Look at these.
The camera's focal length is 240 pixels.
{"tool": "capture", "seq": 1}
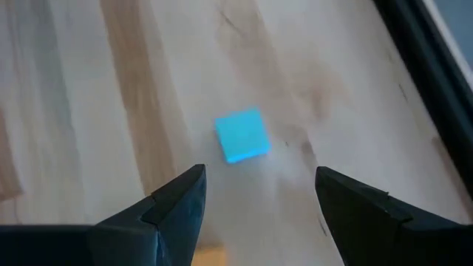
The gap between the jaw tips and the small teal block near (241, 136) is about 6 cm.
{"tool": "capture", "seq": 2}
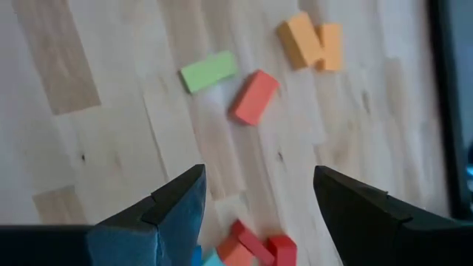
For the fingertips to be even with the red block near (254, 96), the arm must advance 18 cm.
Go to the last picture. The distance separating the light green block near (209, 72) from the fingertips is 19 cm.
